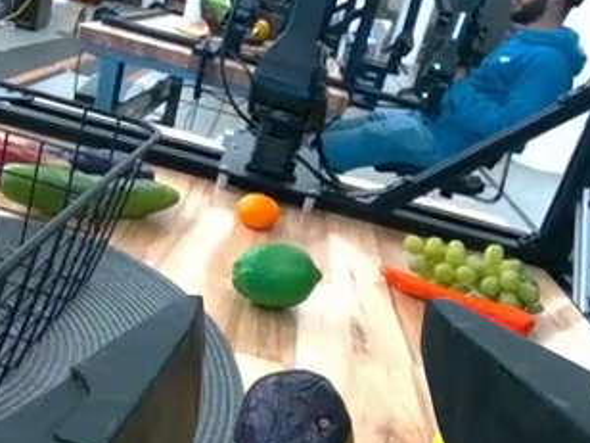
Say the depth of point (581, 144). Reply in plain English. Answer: In this image, the depth of point (581, 144) is roughly 72.9 centimeters.
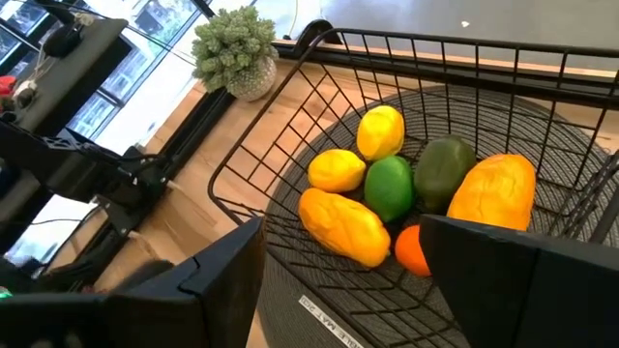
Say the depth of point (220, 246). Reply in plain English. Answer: In this image, the depth of point (220, 246) is roughly 8.0 centimeters.
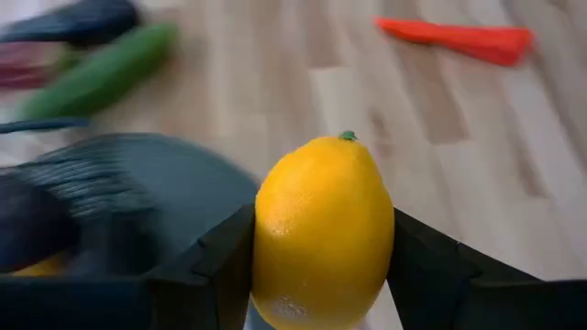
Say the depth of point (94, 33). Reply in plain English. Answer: In this image, the depth of point (94, 33) is roughly 29.5 centimeters.
